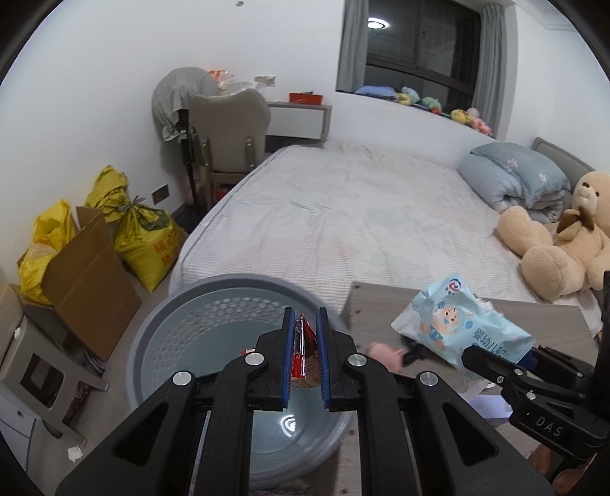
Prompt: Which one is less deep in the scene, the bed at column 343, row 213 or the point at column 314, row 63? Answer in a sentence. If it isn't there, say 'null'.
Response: The bed at column 343, row 213 is closer.

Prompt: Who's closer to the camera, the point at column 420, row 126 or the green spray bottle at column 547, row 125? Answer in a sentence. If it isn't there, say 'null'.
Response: null

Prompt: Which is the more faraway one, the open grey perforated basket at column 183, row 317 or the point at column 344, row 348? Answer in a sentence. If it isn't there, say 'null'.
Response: The open grey perforated basket at column 183, row 317 sits farther back.

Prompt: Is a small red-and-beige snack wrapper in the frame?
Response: yes

